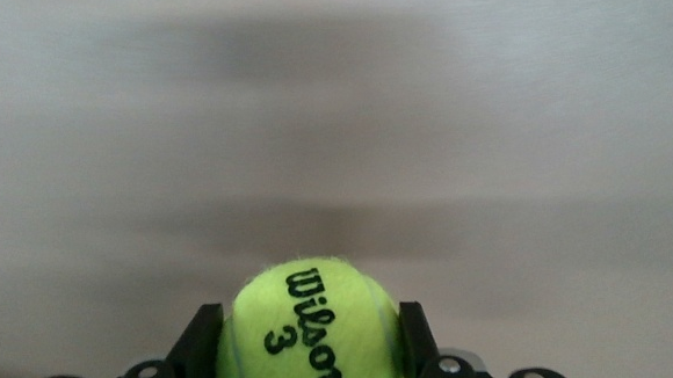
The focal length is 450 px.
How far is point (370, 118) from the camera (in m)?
0.22
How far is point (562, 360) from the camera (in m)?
0.24
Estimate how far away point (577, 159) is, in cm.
21.1
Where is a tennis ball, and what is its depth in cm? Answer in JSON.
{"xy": [311, 346], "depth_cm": 12.5}
